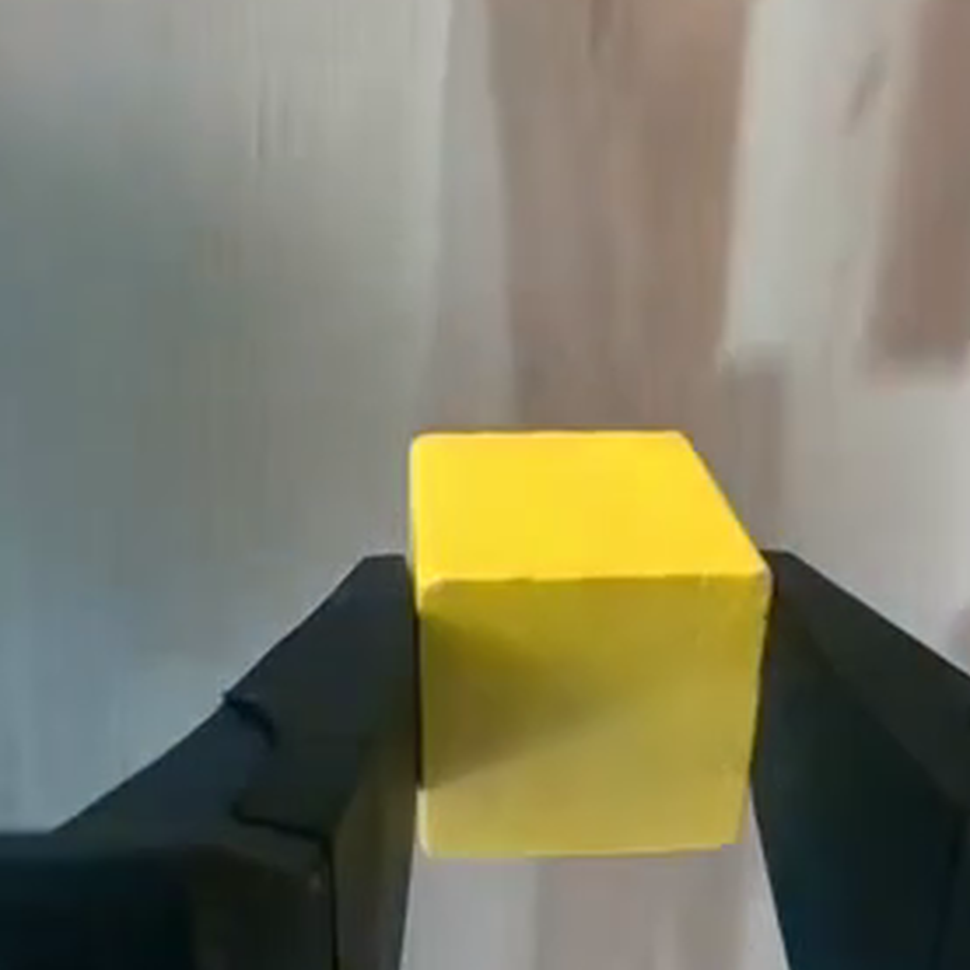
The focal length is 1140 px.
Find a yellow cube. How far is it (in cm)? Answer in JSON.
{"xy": [590, 565], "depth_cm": 9.5}
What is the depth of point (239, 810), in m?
0.060
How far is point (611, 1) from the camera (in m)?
0.157
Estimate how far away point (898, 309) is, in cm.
17.3
